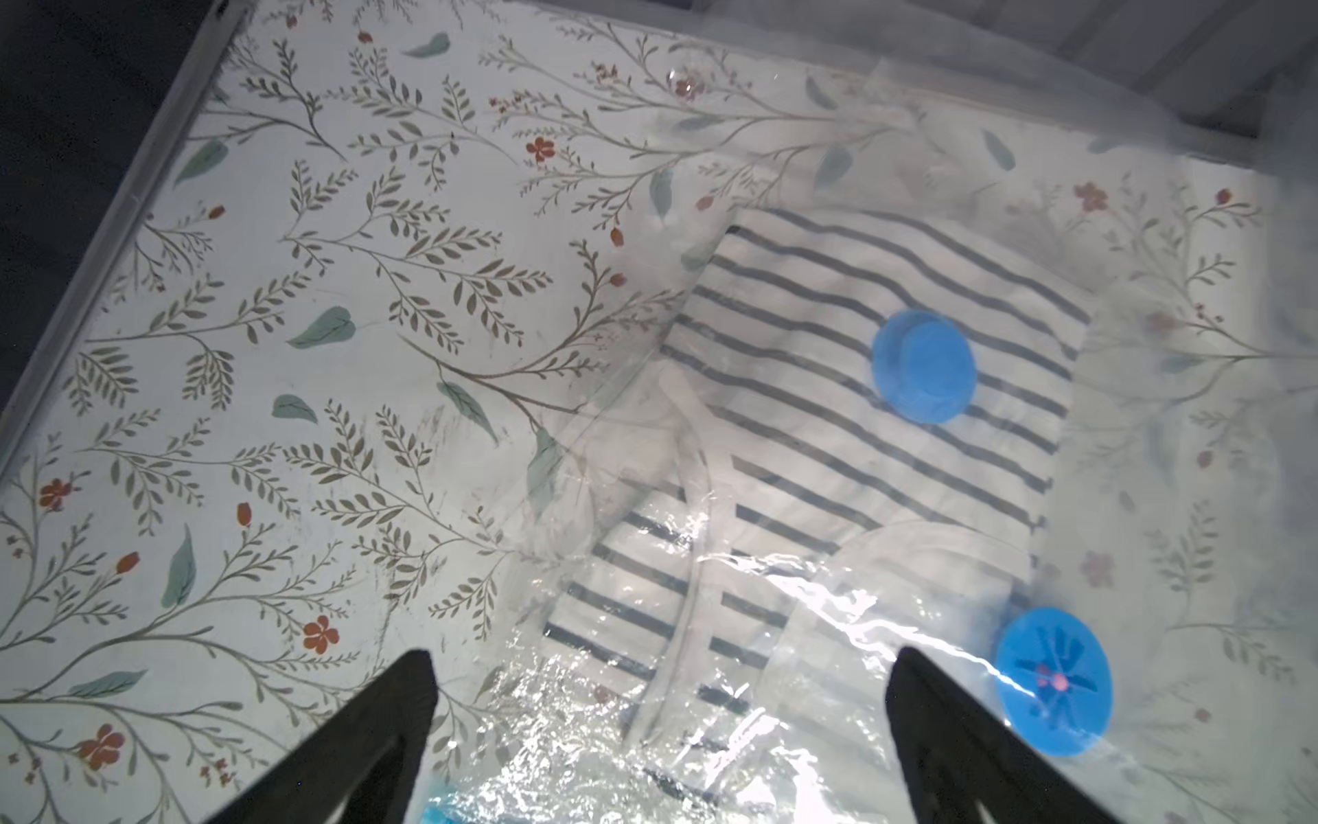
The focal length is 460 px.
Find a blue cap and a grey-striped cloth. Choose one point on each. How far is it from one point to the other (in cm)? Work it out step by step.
Blue cap: at (927, 375), depth ≈ 22.2 cm
Grey-striped cloth: at (679, 608), depth ≈ 21.0 cm
Offset in the image plane ≈ 15.6 cm
Depth offset = 22.2 - 21.0 = 1.2 cm
Straight-line distance = sqrt(offset in the image plane^2 + depth offset^2) = sqrt(15.6^2 + 1.2^2) = 15.6 cm
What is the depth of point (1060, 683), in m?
0.191
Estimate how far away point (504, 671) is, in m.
0.202
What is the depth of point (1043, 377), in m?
0.231
